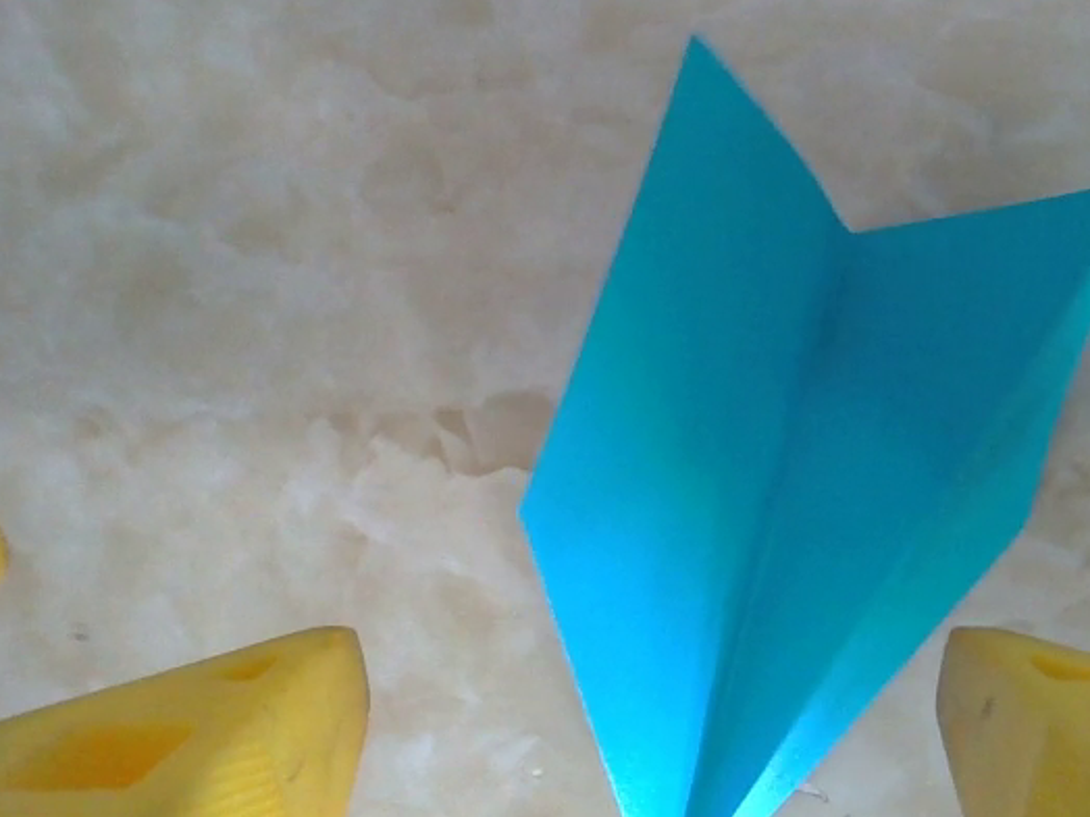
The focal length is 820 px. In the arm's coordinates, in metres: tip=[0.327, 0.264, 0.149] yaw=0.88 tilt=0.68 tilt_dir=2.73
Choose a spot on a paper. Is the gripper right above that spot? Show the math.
Paper: pixel (795, 454)
Where the gripper would land: (754, 590)
Gap right in the picture: about 0.011 m
Gap up in the picture: about 0.035 m
Picture right, in the arm's axes = (cos(yaw), sin(yaw)) = (cos(0.88), sin(0.88)) = (0.637, 0.771)
Picture up, in the arm's axes = (-sin(yaw), cos(yaw)) = (-0.771, 0.637)
Move = gap right * picture right + gap up * picture up = 0.011 * (0.637, 0.771) + 0.035 * (-0.771, 0.637) = (-0.020, 0.031) m
Target = tip + move = (0.327, 0.264) + (-0.020, 0.031) = (0.307, 0.295) m
Distance to move = sqrt((-0.020)^2 + 0.031^2) = 0.037 m
Lined up (within 0.02 m)? 0.037 >= 0.02, so no
